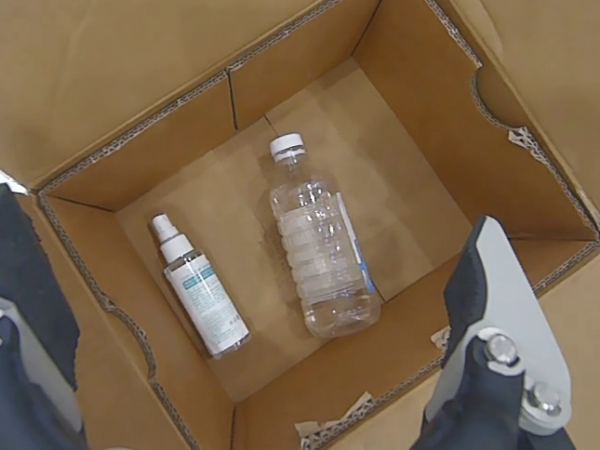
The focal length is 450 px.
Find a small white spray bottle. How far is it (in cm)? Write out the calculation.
Position in the image: (198, 285)
Edge pixels: (156, 216), (233, 350)
Size in pixels = √((233 − 156)² + (350 − 216)²) = 155 px
Physical size ≈ 13.8 cm
Depth = focal length × physical size ÷ size in pixels = 450 × 13.8 ÷ 155 = 40.1 cm
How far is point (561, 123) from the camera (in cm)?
27.8
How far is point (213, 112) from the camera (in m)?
0.345
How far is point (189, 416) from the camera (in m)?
0.287
